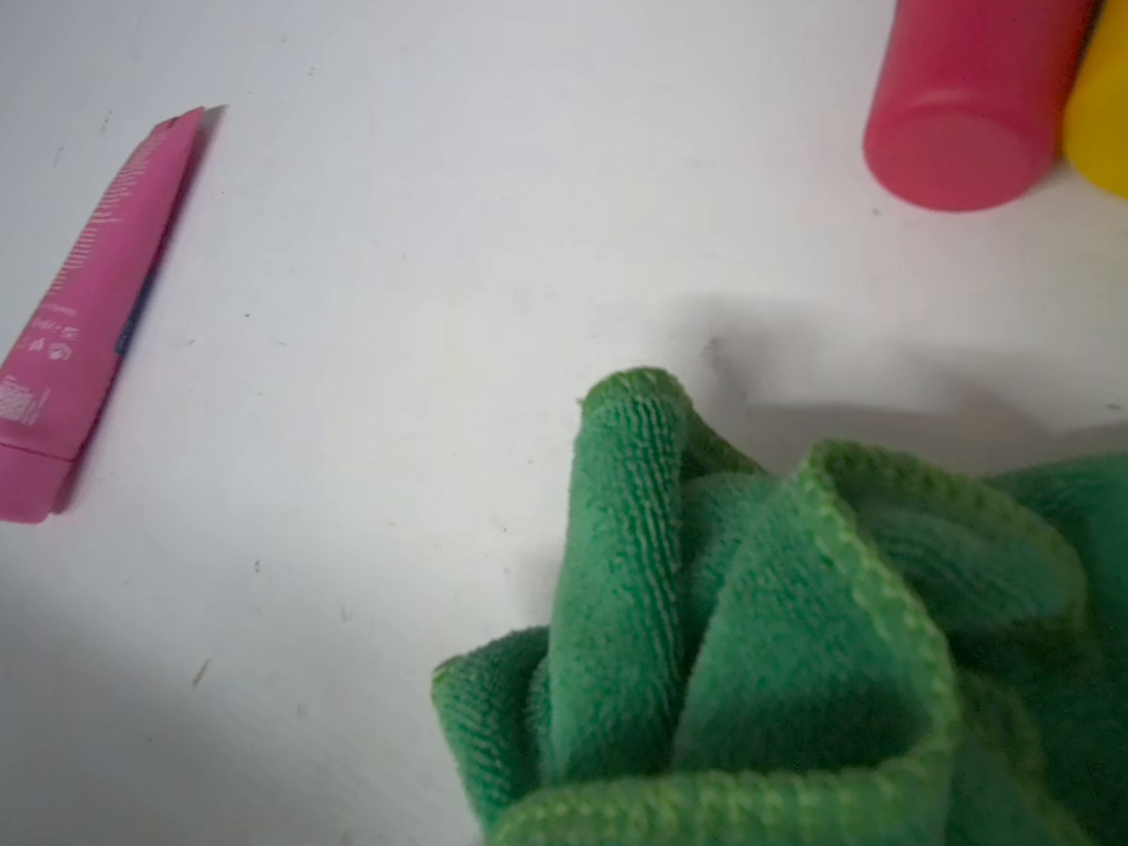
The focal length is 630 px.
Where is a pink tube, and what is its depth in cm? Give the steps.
Position in the image: (31, 423)
Edges: (45, 294), (129, 335)
Apparent size = sqrt((129 - 45)**2 + (335 - 294)**2) = 93 px
Physical size ~ 3.1 cm
Depth = focal length * physical size / apparent size = 630 * 3.1 / 93 = 21.0 cm
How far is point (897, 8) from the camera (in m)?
0.102
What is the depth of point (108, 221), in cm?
20.4
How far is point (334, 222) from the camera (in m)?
0.163
